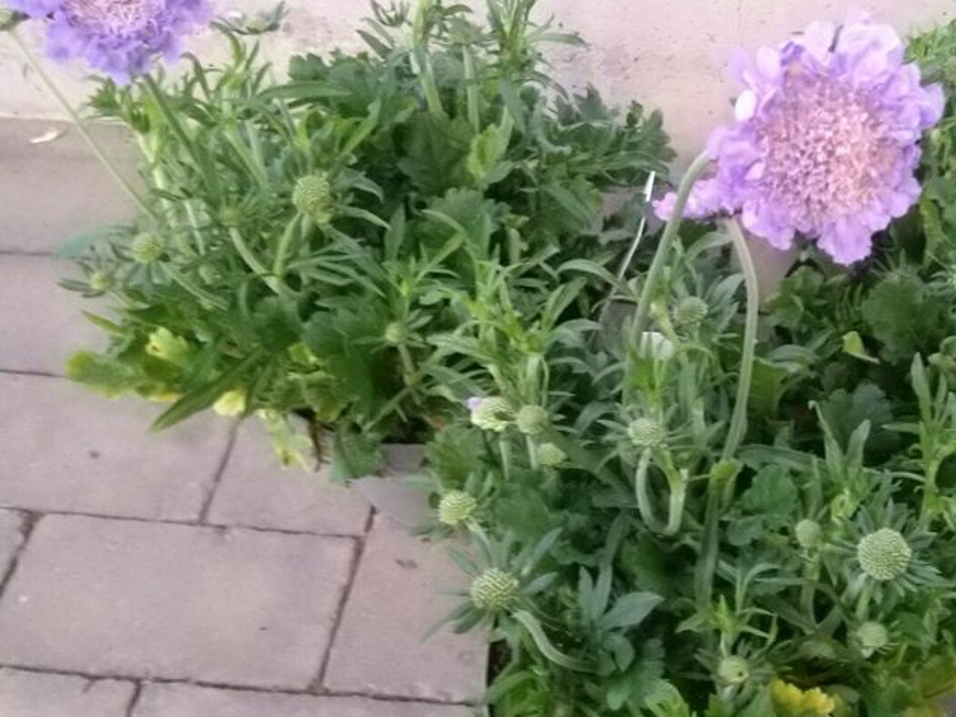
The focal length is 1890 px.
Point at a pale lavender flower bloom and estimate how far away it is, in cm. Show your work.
Pixel: (820, 138)
Opposite edges: (744, 226), (902, 41)
Span in the image = √((902 − 744)² + (226 − 41)²) = 243 px
Physical span ≈ 8.1 cm
Depth = focal length × physical span / span in the image = 1890 × 8.1 / 243 = 63.0 cm
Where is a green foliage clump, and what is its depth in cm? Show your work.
Pixel: (356, 211)
Opposite edges: (88, 384), (574, 43)
Span in the image = √((574 − 88)² + (384 − 43)²) = 594 px
Physical span ≈ 26.7 cm
Depth = focal length × physical span / span in the image = 1890 × 26.7 / 594 = 85.0 cm
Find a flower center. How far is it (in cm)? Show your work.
Pixel: (823, 149)
Opposite edges: (815, 76), (829, 220)
Span in the image = √((829 − 815)² + (220 − 76)²) = 145 px
Physical span ≈ 4.8 cm
Depth = focal length × physical span / span in the image = 1890 × 4.8 / 145 = 62.6 cm
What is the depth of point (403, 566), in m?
0.960
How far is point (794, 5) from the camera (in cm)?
104.2
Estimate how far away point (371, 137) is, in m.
0.866
